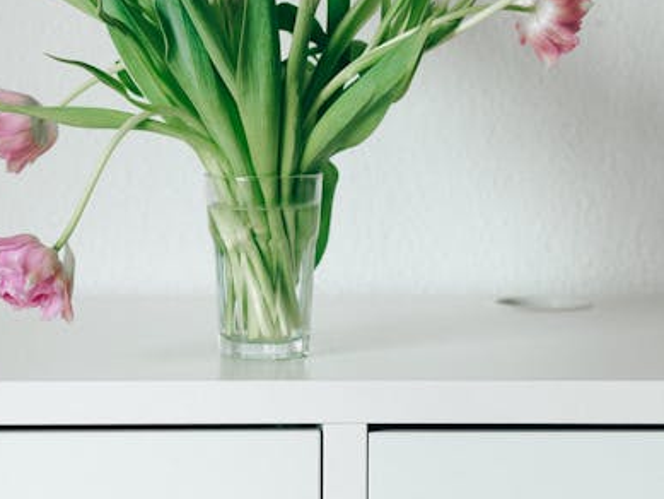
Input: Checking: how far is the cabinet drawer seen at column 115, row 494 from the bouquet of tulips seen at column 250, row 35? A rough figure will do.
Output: 0.4m
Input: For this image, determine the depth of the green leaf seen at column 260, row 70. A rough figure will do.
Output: 1.9m
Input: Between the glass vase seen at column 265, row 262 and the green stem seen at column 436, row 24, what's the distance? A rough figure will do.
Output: 0.2m
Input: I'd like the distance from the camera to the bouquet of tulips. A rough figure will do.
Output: 1.9m
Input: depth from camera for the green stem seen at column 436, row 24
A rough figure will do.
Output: 1.9m
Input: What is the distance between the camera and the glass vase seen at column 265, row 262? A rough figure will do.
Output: 1.9m
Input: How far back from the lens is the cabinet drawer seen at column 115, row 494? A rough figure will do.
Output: 1.8m
